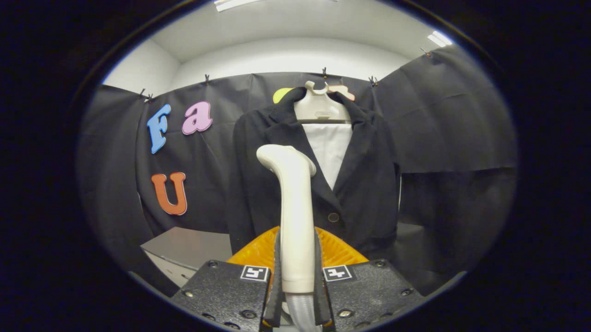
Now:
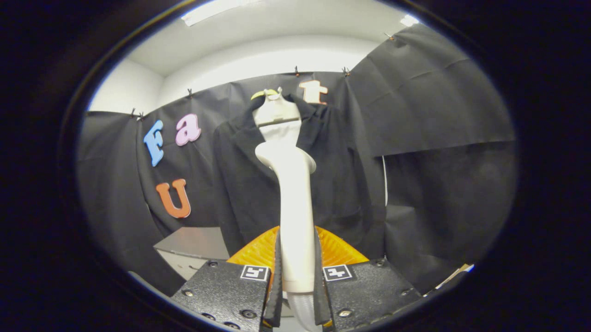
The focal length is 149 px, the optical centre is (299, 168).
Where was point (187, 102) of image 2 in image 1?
[201, 88]
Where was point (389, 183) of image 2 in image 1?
[403, 201]
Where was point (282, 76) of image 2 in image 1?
[309, 75]
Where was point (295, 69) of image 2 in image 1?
[323, 70]
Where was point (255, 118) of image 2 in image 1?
[296, 112]
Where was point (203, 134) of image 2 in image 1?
[214, 126]
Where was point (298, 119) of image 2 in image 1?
[345, 122]
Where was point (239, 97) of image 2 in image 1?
[261, 90]
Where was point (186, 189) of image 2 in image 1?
[185, 184]
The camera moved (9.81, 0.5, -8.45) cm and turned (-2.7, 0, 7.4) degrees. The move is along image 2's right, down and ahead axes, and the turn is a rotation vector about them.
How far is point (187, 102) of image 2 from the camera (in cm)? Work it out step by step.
Match in image 1: (201, 88)
Lens distortion: too large to triangulate
Depth by eye ~ 71.1 cm
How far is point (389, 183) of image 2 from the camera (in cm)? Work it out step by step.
Match in image 1: (403, 201)
Lens distortion: too large to triangulate
Depth by eye ~ 88.3 cm
